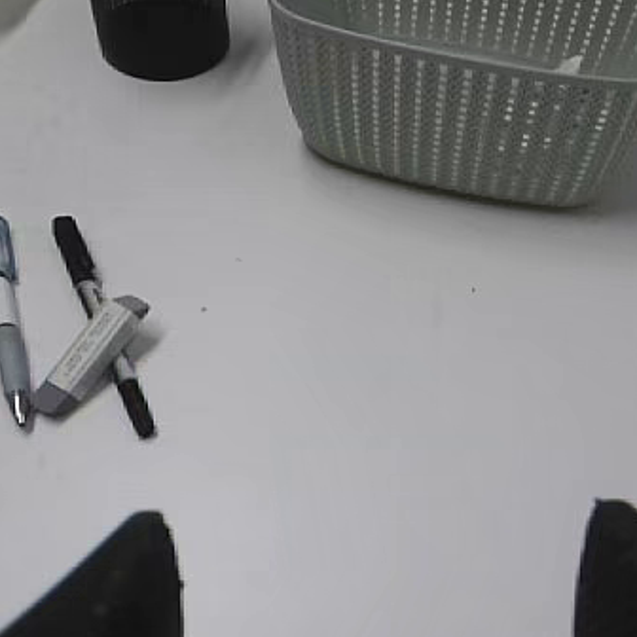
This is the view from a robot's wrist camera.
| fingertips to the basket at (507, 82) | 6.1 centimetres to the right, 2.3 centimetres up, 33.7 centimetres forward. |
